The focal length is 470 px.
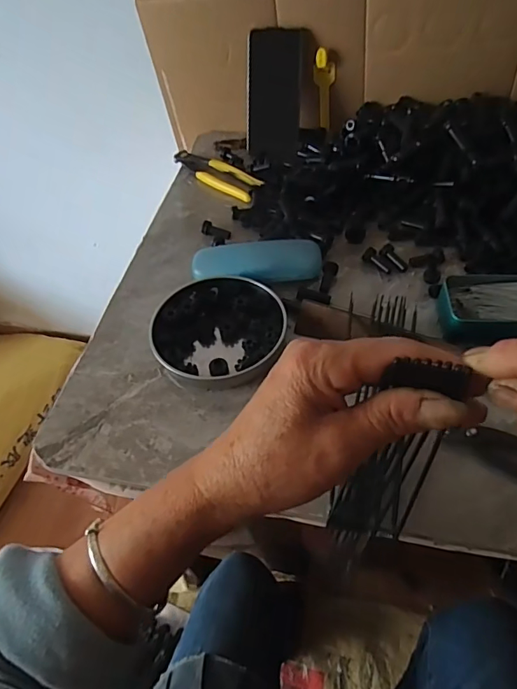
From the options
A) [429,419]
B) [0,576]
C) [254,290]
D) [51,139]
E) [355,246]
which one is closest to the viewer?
[429,419]

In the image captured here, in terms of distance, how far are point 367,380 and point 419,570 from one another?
3.316 ft

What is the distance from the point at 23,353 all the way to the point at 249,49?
1.087 m

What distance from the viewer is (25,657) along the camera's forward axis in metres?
0.205

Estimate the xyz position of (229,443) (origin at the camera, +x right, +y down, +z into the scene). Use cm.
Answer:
(-1.4, 4.7, 22.1)

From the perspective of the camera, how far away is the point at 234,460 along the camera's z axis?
0.217 meters

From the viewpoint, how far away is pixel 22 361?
53.56 inches

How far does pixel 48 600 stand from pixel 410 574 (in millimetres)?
1016

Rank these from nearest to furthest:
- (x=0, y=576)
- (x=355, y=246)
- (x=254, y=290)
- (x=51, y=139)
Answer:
1. (x=0, y=576)
2. (x=254, y=290)
3. (x=355, y=246)
4. (x=51, y=139)

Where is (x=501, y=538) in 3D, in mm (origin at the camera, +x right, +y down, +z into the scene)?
(190, 152, 365)

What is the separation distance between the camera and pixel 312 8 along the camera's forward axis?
652mm

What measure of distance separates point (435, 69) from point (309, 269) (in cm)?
38.2

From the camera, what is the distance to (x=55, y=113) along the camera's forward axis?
1244 millimetres

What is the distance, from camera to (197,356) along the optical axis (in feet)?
1.670

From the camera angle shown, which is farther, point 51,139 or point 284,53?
point 51,139

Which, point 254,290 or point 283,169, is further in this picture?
point 283,169

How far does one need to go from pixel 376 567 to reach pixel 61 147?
4.338 feet

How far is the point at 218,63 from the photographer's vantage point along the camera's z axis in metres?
0.733

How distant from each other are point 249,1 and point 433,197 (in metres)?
0.385

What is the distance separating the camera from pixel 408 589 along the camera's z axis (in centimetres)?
103.5

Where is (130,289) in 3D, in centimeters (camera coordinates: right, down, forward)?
(-15.7, -6.8, 57.5)

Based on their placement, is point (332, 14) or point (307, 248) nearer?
point (307, 248)

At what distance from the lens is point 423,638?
576 millimetres
